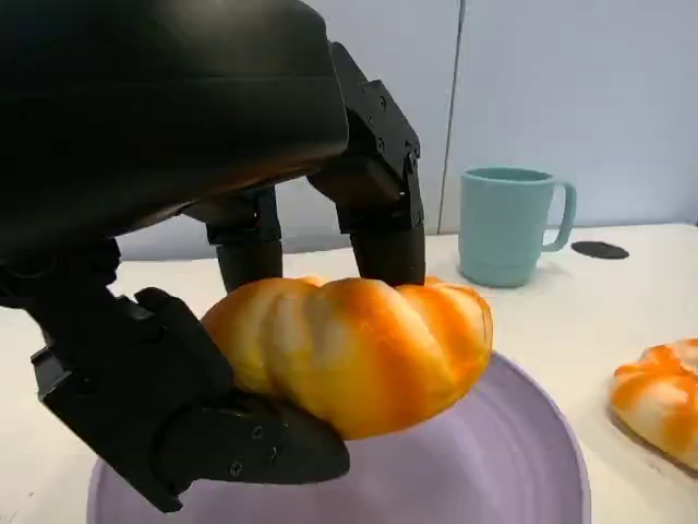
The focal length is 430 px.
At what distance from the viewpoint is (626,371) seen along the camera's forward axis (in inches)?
8.85

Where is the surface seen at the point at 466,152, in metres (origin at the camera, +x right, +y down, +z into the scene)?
(0.117, -0.118, 0.451)

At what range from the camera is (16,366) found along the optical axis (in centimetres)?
26.4

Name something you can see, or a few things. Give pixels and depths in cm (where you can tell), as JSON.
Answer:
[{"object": "plate", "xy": [491, 468], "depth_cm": 18.6}, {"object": "bread", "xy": [349, 349]}]

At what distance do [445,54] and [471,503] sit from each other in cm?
37.8

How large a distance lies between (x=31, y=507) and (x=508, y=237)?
1.083 feet

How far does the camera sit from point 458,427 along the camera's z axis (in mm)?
209

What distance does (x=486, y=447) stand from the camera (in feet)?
0.642

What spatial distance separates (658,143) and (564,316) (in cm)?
30.7

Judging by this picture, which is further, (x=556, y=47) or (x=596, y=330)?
(x=556, y=47)

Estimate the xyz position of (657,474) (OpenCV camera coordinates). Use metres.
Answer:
(0.133, 0.093, 0.187)

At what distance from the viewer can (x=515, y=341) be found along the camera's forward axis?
0.934ft

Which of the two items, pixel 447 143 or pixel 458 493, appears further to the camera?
pixel 447 143

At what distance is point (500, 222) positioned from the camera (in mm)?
340

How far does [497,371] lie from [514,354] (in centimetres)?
6.1

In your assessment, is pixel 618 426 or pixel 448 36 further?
pixel 448 36

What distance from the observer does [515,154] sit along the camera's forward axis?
46.1 centimetres

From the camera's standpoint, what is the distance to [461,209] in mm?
364
